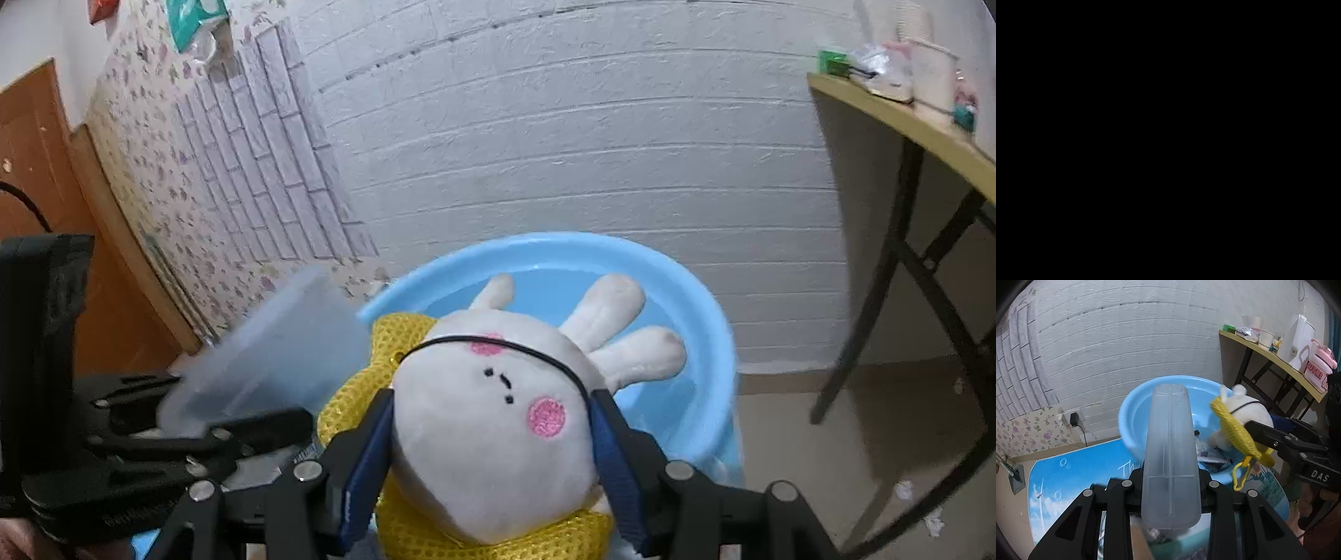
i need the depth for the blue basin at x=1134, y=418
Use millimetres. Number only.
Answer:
229
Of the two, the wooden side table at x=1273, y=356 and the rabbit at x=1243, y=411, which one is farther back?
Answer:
wooden side table
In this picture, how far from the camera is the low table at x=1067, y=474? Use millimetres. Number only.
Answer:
206
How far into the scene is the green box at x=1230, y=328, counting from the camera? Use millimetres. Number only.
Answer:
488
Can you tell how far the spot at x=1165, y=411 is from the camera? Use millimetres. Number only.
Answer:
98
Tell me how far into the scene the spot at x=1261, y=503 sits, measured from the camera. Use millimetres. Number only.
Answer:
47
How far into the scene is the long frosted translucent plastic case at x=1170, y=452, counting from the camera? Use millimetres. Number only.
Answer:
77
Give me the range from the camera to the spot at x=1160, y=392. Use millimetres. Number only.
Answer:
113
